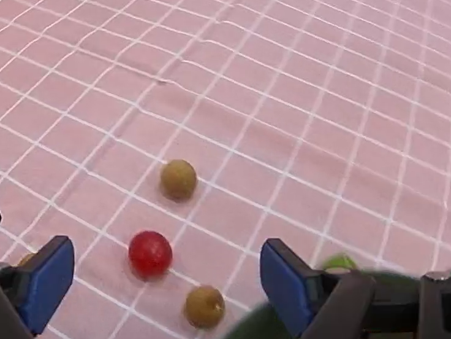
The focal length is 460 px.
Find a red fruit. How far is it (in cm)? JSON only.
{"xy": [149, 253], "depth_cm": 28.4}
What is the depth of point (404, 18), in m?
0.511
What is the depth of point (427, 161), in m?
0.365
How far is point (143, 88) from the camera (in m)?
0.408
